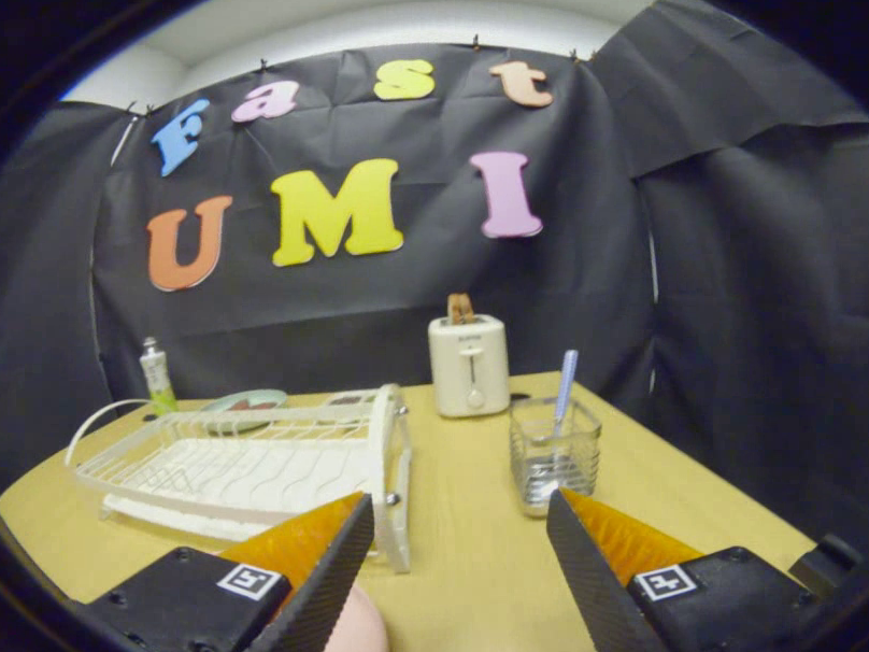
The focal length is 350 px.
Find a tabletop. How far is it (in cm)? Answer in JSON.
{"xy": [466, 570], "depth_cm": 22.0}
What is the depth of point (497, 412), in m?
0.566
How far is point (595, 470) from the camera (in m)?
0.273
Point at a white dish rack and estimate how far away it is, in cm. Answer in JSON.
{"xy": [251, 468], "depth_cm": 35.6}
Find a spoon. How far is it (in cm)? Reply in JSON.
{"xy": [565, 387], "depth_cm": 31.8}
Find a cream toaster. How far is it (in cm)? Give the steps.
Position in the image: (468, 364)
Endpoints: (433, 368), (507, 362)
Size in the image = √((507 - 433)² + (368 - 362)²) = 74 px
Physical size ≈ 11.7 cm
Distance = focal length · physical size / size in the image = 350 · 11.7 / 74 = 55.3 cm
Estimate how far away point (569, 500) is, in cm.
12.6
